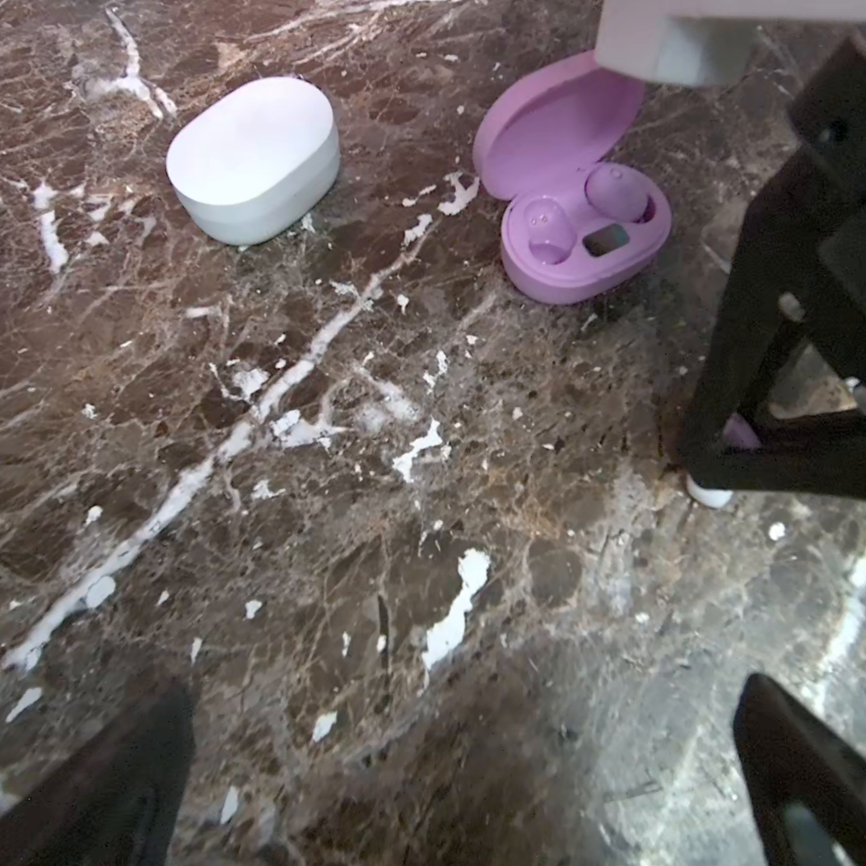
In this picture, how far from the camera is the closed white charging case?
7 inches
will need to grip the closed white charging case, how wide is it
2 inches
What's the camera's distance to the white earbud?
7 inches
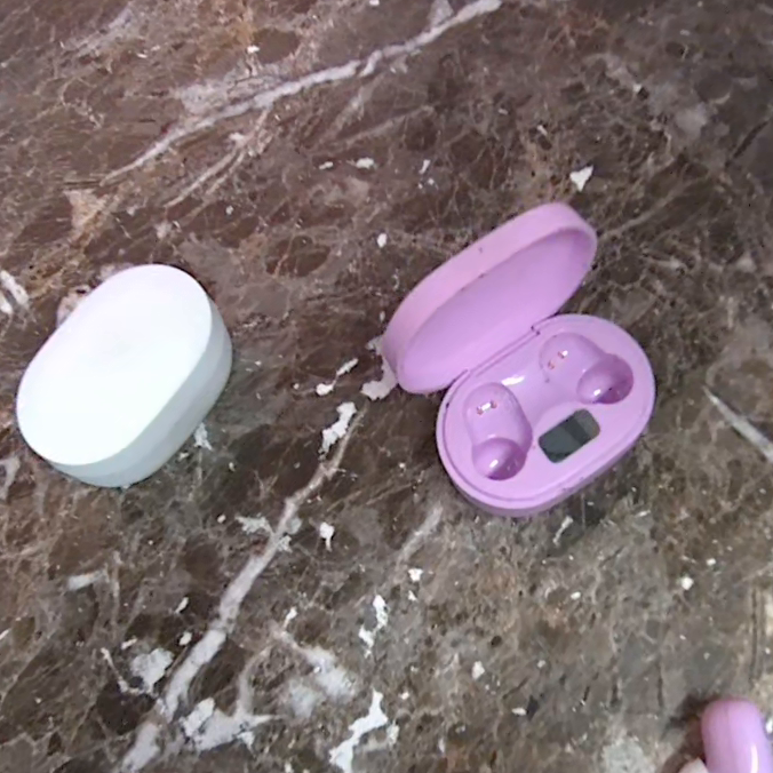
In this picture, how far from the camera is the closed white case?
8 inches
will need to grip the closed white case, how wide is it
2 inches
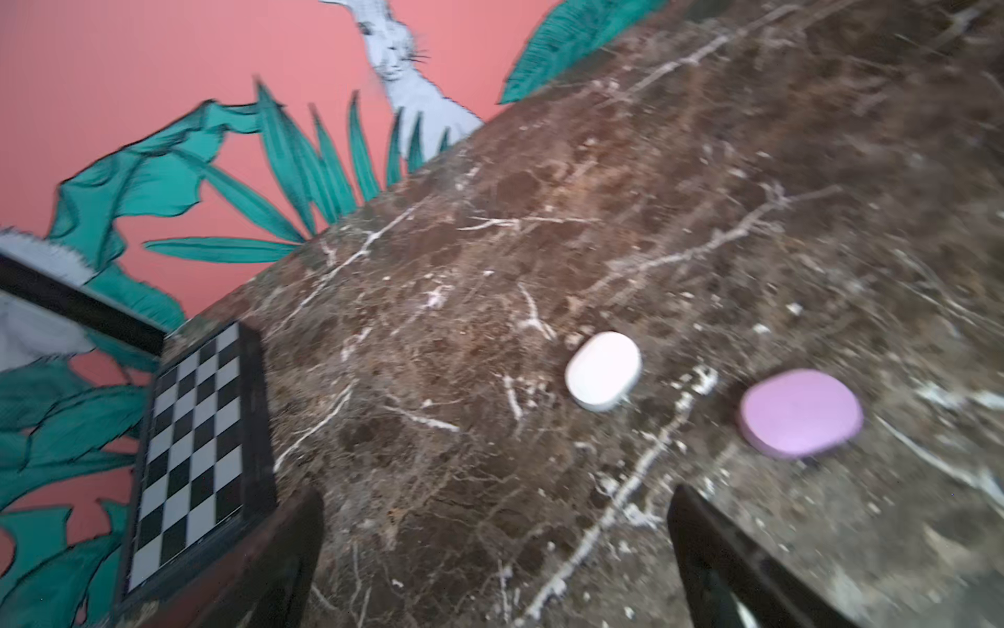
In this picture, how far from the camera is the lilac charging case at <800, 414>?
8 inches
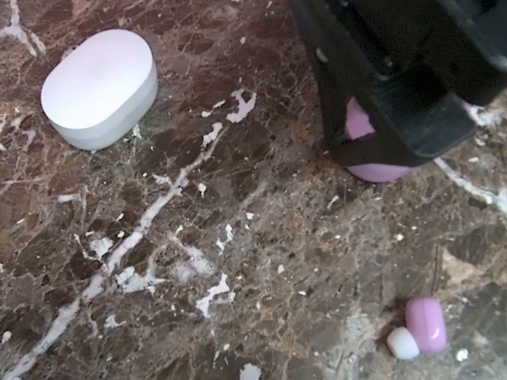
In this picture, how far from the camera is the shut white case?
7 inches
